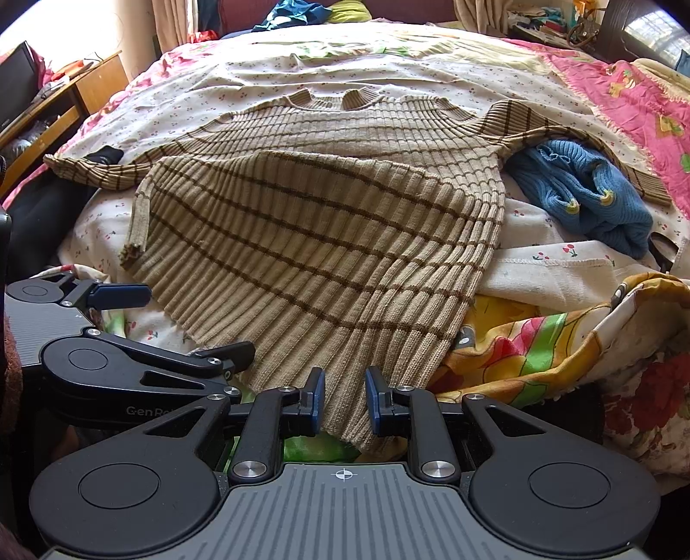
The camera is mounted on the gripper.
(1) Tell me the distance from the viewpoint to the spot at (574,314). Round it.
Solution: 14 centimetres
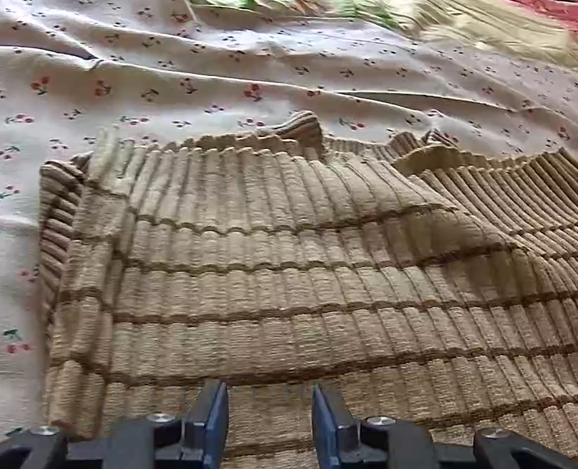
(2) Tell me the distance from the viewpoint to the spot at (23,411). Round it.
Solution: 17 centimetres
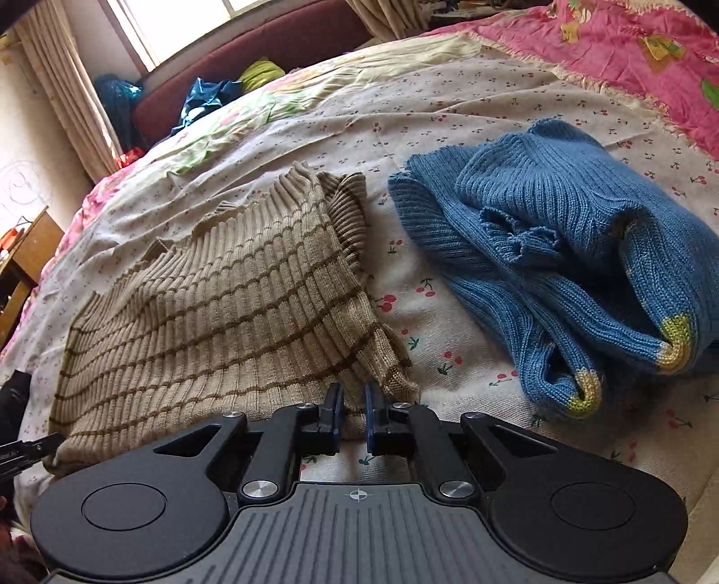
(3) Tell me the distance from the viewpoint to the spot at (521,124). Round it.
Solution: 30 centimetres
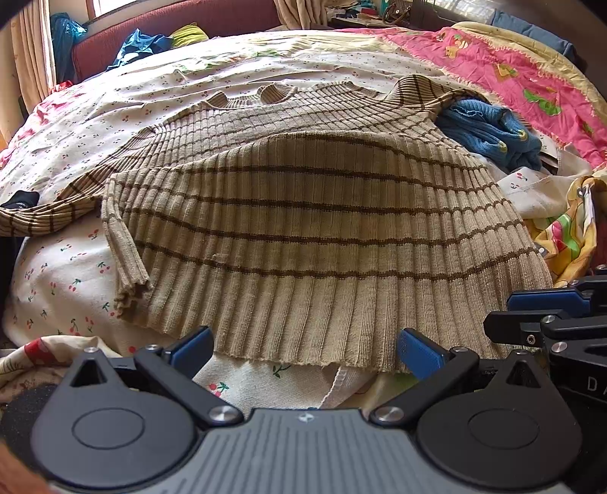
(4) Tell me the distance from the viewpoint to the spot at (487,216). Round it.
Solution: 18 centimetres
